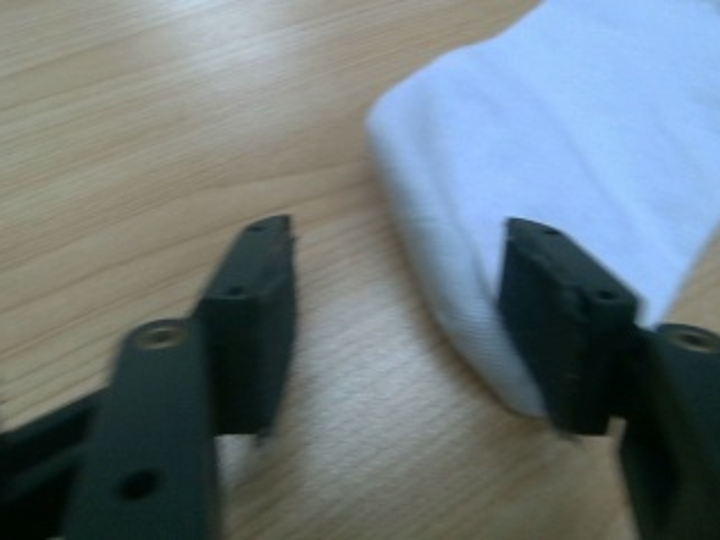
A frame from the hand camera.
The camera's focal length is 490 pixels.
estimated depth of the spot at (451, 86) = 12.4 cm
range to the spot at (111, 118) = 13.3 cm
viewer distance to the spot at (300, 120) = 13.5 cm
the spot at (473, 104) camera distance = 12.4 cm
range to the spot at (516, 122) = 12.5 cm
d(the spot at (473, 104), the spot at (111, 118)) = 9.7 cm
the spot at (300, 120) distance from the spot at (586, 183) = 7.7 cm
depth to the spot at (586, 183) = 12.1 cm
